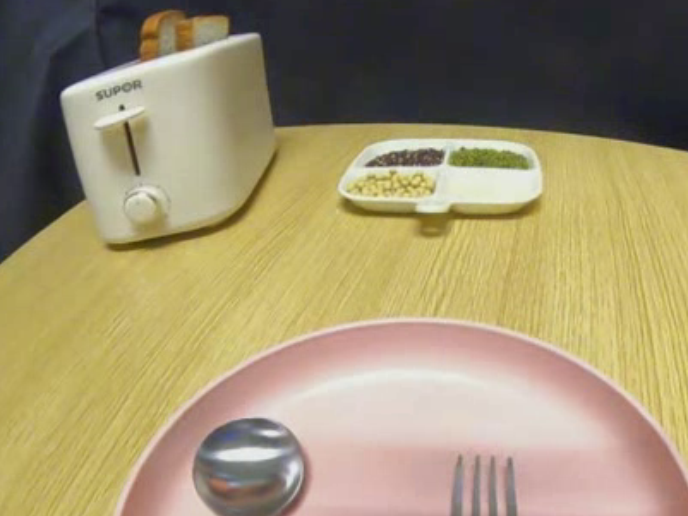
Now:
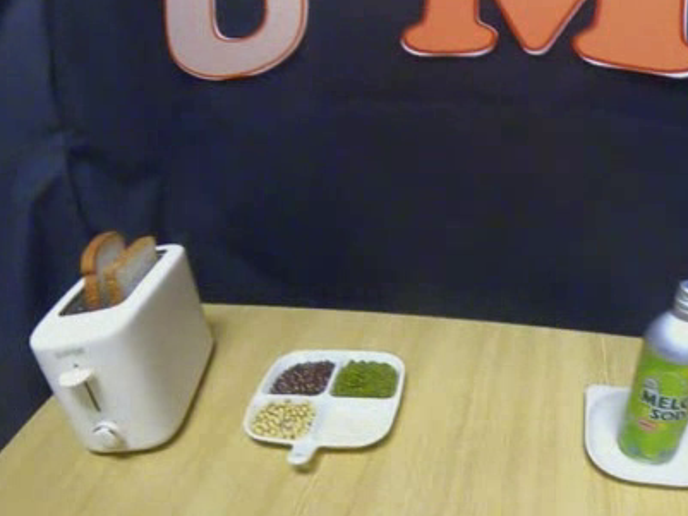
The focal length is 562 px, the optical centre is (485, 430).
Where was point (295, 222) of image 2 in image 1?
[369, 44]
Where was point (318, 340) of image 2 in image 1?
[414, 135]
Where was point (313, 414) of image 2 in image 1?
[431, 182]
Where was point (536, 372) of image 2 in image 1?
[678, 178]
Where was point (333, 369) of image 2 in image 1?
[443, 154]
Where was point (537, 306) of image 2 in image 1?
[645, 136]
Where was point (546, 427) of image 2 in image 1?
out of view
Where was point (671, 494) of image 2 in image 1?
out of view
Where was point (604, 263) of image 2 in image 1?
out of view
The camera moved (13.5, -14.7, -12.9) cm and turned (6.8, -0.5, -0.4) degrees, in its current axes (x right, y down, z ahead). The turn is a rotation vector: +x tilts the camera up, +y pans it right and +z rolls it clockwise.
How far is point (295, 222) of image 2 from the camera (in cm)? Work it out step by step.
Match in image 1: (369, 44)
Lens distortion: too large to triangulate
Depth ≈ 72.9 cm
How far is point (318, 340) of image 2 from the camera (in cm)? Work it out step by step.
Match in image 1: (414, 135)
Lens distortion: too large to triangulate
Depth ≈ 67.3 cm
